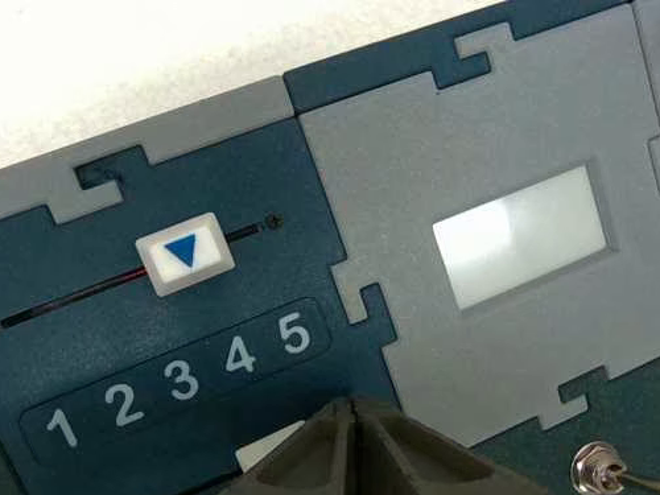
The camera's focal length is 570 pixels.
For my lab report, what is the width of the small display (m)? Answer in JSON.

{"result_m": 0.025}

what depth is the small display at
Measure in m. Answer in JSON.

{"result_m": 0.157}

